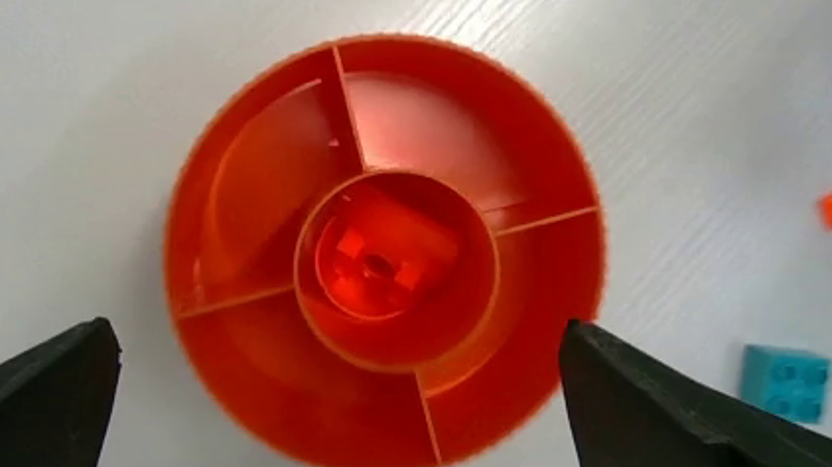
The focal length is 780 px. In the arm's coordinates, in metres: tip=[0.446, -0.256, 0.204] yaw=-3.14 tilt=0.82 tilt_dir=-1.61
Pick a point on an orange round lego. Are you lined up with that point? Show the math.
Orange round lego: pixel (387, 219)
Spot straight below the gripper: (334, 271)
Gap right in the image ≈ 0.019 m
Gap up in the image ≈ 0.019 m
Image right, in the arm's axes = (cos(yaw), sin(yaw)) = (cos(-3.14), sin(-3.14)) = (-1.000, -0.002)
Image up, in the arm's axes = (-sin(yaw), cos(yaw)) = (0.002, -1.000)
Move = gap right · image right + gap up · image up = 0.019 · (-1.000, -0.002) + 0.019 · (0.002, -1.000) = (-0.019, -0.019) m
Goal = tip + move = (0.446, -0.256) + (-0.019, -0.019) = (0.427, -0.275) m
Length of the move = √((-0.019)² + (-0.019)²) = 0.027 m
Lined up (within 0.02 m)? 0.027 ≥ 0.02, so no
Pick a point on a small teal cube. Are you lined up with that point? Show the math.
Small teal cube: pixel (781, 379)
Spot straight below the gripper: (334, 271)
Gap right in the image ≈ 0.202 m
Gap up in the image ≈ -0.056 m
Image right, in the arm's axes = (cos(yaw), sin(yaw)) = (cos(-3.14), sin(-3.14)) = (-1.000, -0.002)
Image up, in the arm's axes = (-sin(yaw), cos(yaw)) = (0.002, -1.000)
Move = gap right · image right + gap up · image up = 0.202 · (-1.000, -0.002) + (-0.056) · (0.002, -1.000) = (-0.202, 0.056) m
Goal = tip + move = (0.446, -0.256) + (-0.202, 0.056) = (0.244, -0.200) m
Length of the move = √((-0.202)² + 0.056²) = 0.210 m
Lined up (within 0.02 m)? 0.210 ≥ 0.02, so no
